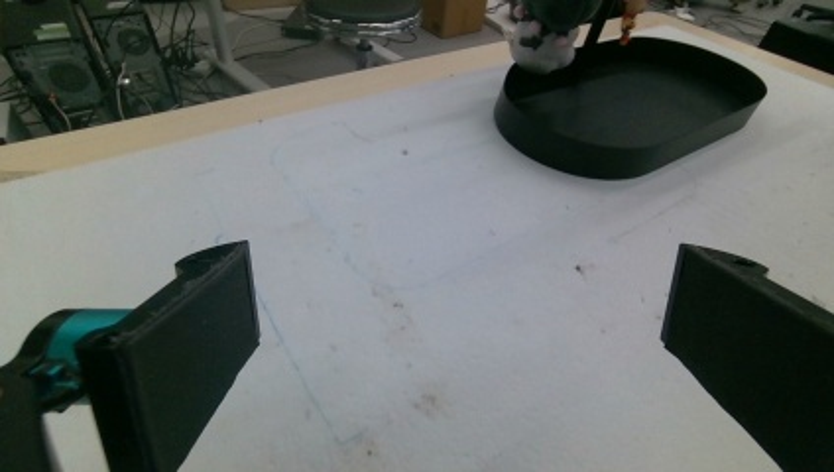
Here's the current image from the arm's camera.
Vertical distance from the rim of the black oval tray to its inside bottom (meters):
0.028
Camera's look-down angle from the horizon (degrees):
45
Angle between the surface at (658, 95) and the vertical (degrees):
89
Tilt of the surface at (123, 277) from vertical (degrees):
90
